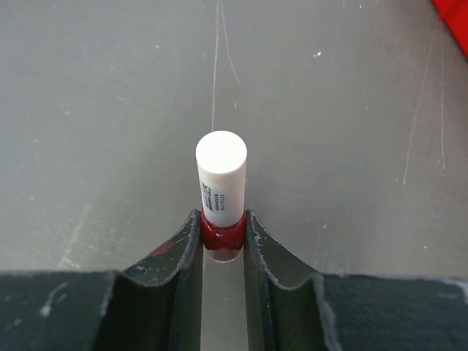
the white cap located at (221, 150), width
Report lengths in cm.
1.4 cm
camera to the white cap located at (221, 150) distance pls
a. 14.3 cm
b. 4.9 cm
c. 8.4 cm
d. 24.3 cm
c
